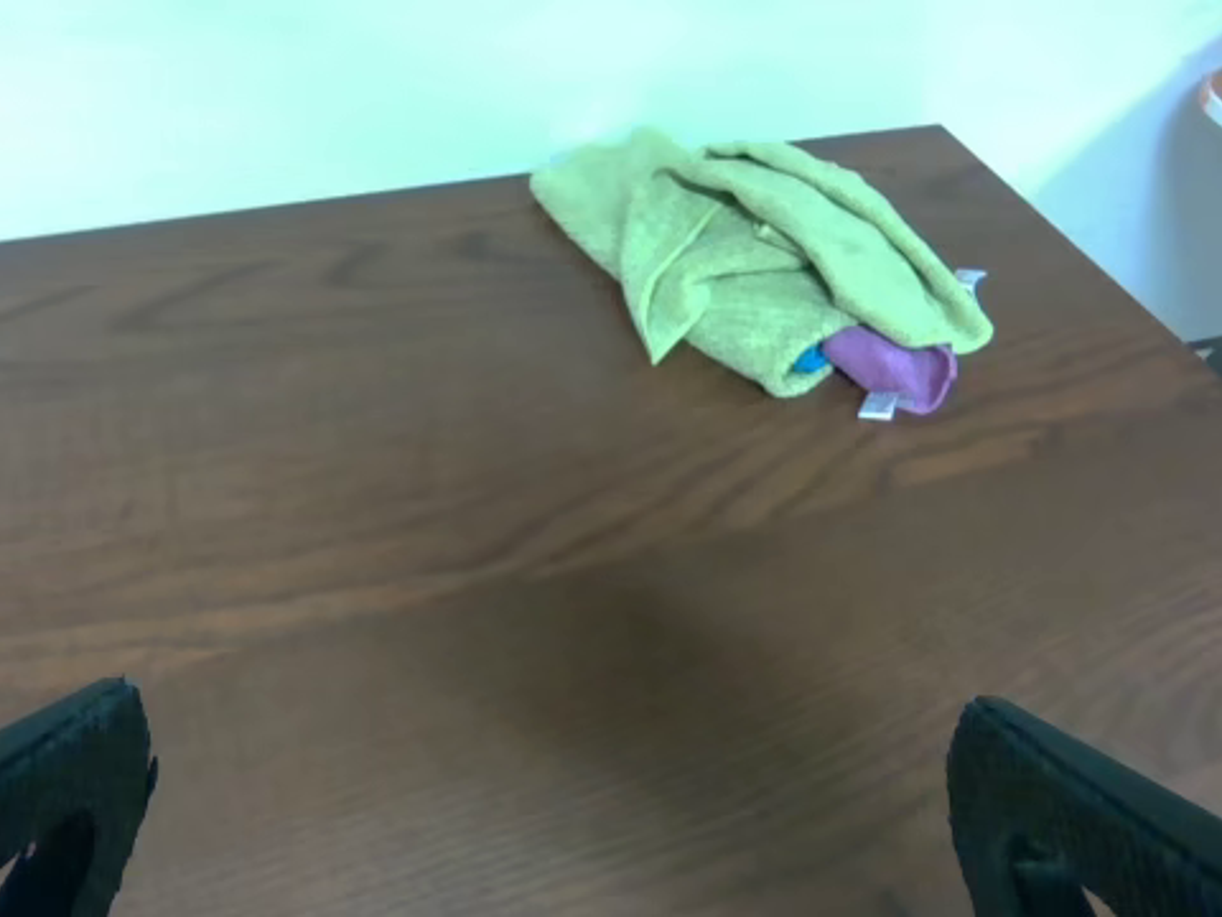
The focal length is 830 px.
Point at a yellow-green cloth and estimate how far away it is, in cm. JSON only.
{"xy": [757, 250], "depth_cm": 49.8}
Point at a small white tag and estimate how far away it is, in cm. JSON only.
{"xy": [882, 403], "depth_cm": 49.3}
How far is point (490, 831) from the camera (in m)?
0.345
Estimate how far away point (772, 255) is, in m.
0.497
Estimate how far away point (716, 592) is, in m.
0.423
